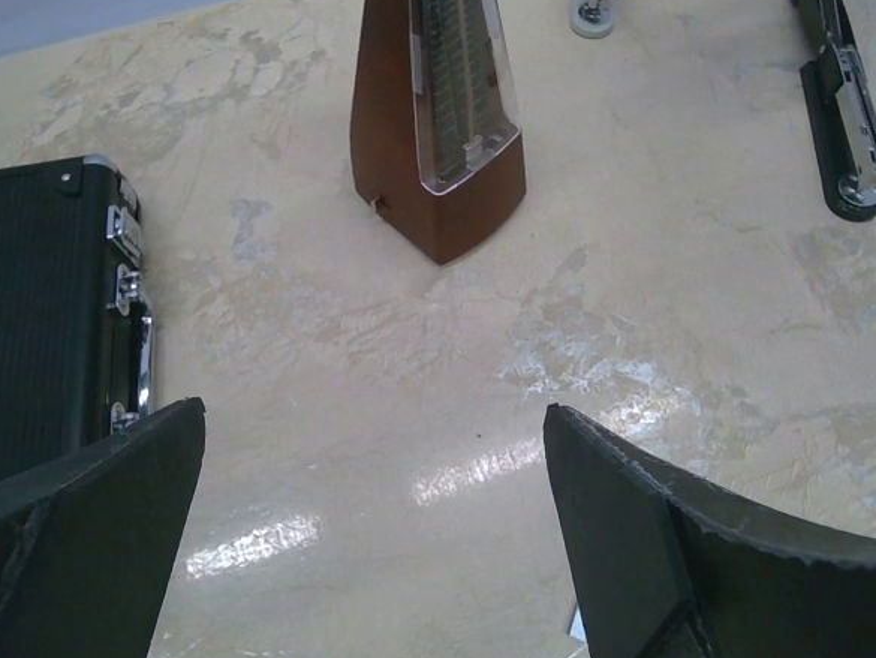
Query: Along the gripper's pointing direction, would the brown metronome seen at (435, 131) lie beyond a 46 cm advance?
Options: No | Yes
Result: No
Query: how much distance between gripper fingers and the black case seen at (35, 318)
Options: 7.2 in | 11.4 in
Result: 11.4 in
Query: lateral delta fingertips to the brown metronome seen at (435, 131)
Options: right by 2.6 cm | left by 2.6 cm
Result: right by 2.6 cm
